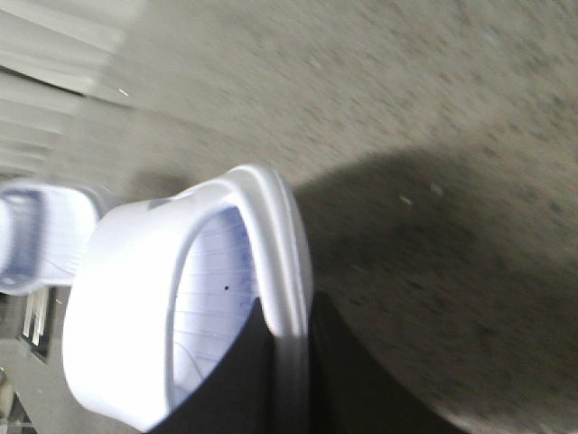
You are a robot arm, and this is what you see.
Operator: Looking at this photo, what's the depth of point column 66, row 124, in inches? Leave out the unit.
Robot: 42.9
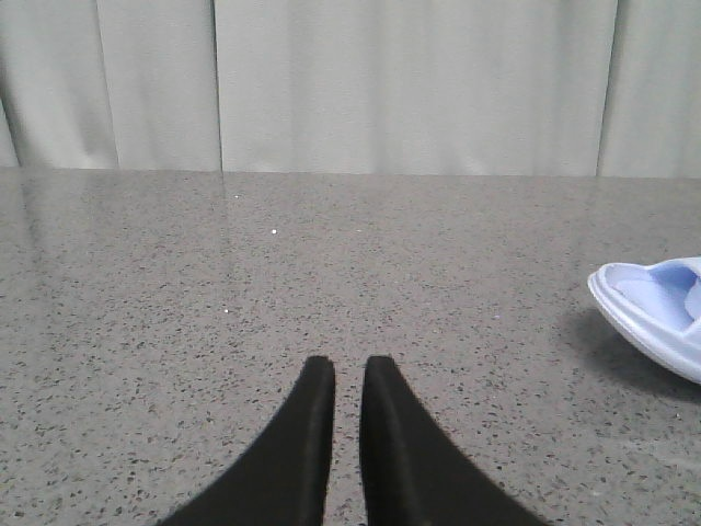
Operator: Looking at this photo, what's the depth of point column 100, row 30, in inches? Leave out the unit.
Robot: 22.8
